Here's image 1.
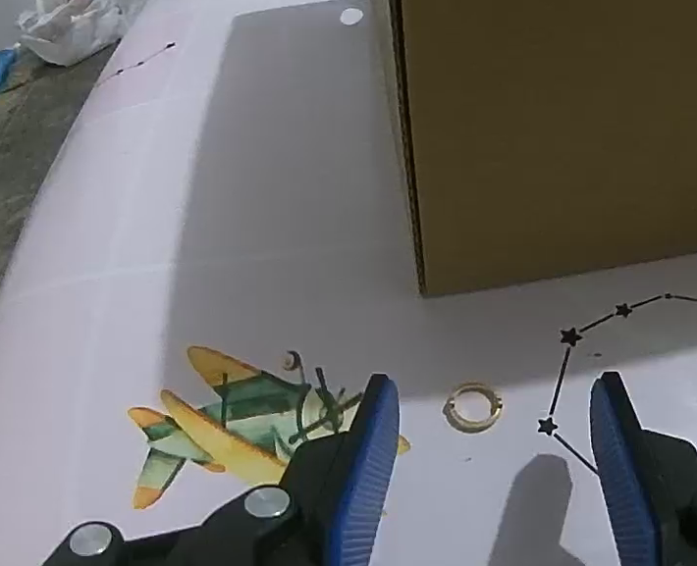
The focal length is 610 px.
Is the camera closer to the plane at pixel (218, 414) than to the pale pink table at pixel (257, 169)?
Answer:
Yes.
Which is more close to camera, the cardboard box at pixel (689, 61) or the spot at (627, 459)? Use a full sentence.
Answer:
Of the cardboard box at pixel (689, 61) and the spot at (627, 459), the shallower in depth is the spot at (627, 459).
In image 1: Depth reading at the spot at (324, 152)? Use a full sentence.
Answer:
The distance from the camera to the spot at (324, 152) is 21.4 centimeters.
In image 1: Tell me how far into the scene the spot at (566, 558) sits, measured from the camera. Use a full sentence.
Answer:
The camera's distance to the spot at (566, 558) comes out to 11.5 centimeters.
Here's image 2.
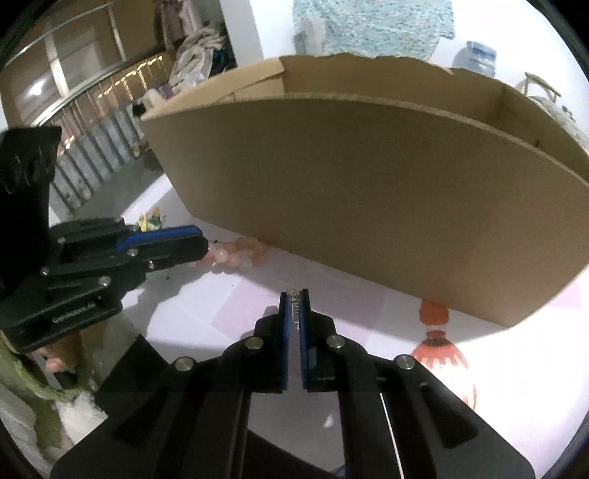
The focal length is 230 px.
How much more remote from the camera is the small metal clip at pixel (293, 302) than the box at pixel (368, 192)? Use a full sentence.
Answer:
The range offset of the small metal clip at pixel (293, 302) beyond the box at pixel (368, 192) is 2.8 centimeters.
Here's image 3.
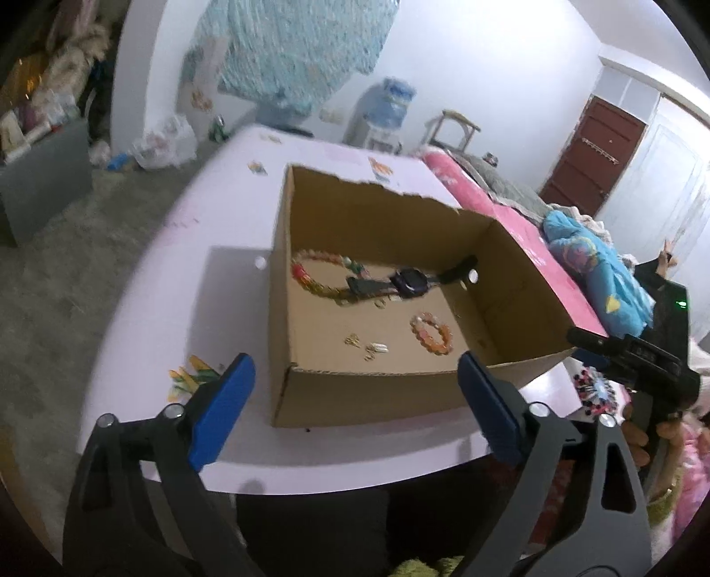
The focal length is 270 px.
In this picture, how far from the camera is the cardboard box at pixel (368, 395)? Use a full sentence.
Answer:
From the viewpoint of this photo, the cardboard box at pixel (368, 395) is 14.8 centimeters away.
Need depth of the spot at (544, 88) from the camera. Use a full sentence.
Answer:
The image puts the spot at (544, 88) at a depth of 165.3 centimeters.
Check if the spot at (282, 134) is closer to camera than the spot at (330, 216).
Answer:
No.
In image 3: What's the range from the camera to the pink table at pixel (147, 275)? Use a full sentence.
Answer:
The distance between the lens and the pink table at pixel (147, 275) is 22.5 centimeters.
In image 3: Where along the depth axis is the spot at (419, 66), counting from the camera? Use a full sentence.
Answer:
The camera's distance to the spot at (419, 66) comes out to 154.0 centimeters.
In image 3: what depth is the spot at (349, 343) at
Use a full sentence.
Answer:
The spot at (349, 343) sits 26.2 centimeters from the camera.
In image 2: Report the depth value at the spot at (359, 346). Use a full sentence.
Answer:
Relative to the camera, the spot at (359, 346) sits at a depth of 7.5 centimeters.
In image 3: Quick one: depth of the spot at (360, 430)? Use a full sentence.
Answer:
From the lens, the spot at (360, 430) is about 20.5 centimeters away.
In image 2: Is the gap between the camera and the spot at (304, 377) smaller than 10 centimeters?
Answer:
Yes.
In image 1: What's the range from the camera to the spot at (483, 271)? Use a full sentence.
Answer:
In camera coordinates, the spot at (483, 271) has a depth of 15.8 centimeters.
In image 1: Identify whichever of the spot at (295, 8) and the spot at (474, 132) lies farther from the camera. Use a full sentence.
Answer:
Checking the spot at (295, 8) against the spot at (474, 132), the farther from the camera turns out to be the spot at (295, 8).
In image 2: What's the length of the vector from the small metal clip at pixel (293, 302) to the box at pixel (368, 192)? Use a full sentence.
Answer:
The distance of the small metal clip at pixel (293, 302) from the box at pixel (368, 192) is about 6.3 centimeters.
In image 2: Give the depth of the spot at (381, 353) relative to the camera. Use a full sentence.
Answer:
The distance from the camera to the spot at (381, 353) is 10.9 centimeters.
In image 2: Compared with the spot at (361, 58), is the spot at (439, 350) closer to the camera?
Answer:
Yes.
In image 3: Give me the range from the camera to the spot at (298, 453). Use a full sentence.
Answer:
In camera coordinates, the spot at (298, 453) has a depth of 17.5 centimeters.
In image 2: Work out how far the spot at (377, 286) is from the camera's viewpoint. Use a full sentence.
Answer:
The camera sees the spot at (377, 286) at a depth of 13.5 centimeters.
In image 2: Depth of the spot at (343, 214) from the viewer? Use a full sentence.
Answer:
The z-distance from the camera to the spot at (343, 214) is 10.1 centimeters.
